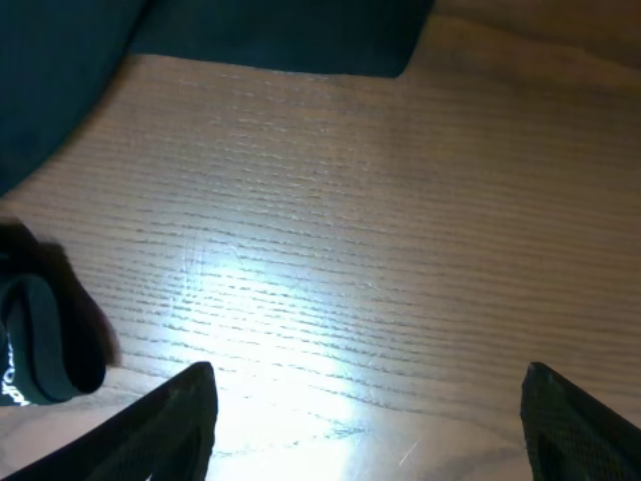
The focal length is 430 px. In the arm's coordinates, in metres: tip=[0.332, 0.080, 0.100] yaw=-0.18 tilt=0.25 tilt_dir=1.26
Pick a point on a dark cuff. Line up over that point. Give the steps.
Dark cuff: pixel (18, 340)
Going straight down, the gripper lands at: (360, 270)
Offset right in the image: about -0.158 m
Offset up in the image: about -0.030 m
Image right, in the arm's axes = (cos(yaw), sin(yaw)) = (cos(-0.18), sin(-0.18)) = (0.984, -0.179)
Image up, in the arm's axes = (-sin(yaw), cos(yaw)) = (0.179, 0.984)
Move = offset right * image right + offset up * image up = -0.158 * (0.984, -0.179) + (-0.030) * (0.179, 0.984) = (-0.161, -0.001) m
Target = tip + move = (0.332, 0.080) + (-0.161, -0.001) = (0.171, 0.079) m
Length of the move = sqrt((-0.161)^2 + (-0.001)^2) = 0.161 m
Lined up already (within 0.02 m)? 0.161 >= 0.02, so no
